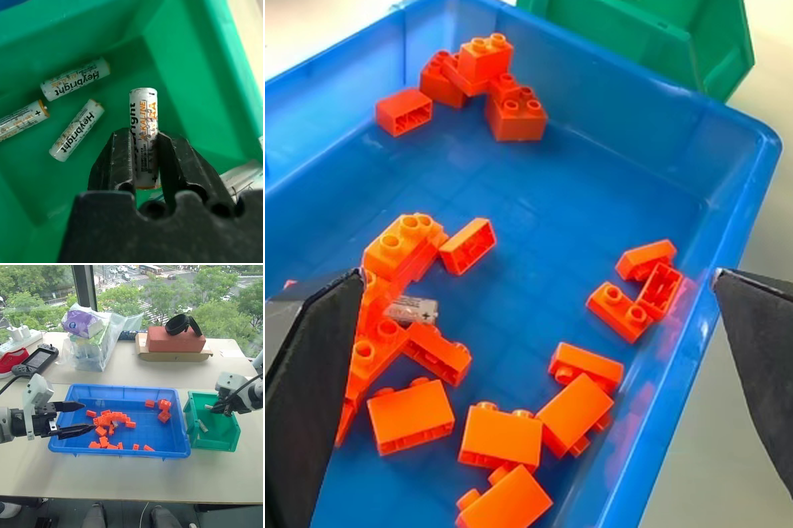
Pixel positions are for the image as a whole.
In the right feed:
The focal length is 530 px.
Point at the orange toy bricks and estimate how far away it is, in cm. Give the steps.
Position in the image: (502, 436)
Endpoints: (464, 431), (541, 442)
Apparent span = √((541 − 464)² + (442 − 431)²) = 78 px
Physical span ≈ 2.9 cm
Distance = focal length × physical span ÷ apparent span = 530 × 2.9 ÷ 78 = 19.7 cm
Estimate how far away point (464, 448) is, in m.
0.19
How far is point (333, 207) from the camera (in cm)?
26.3
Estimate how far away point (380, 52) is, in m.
0.29
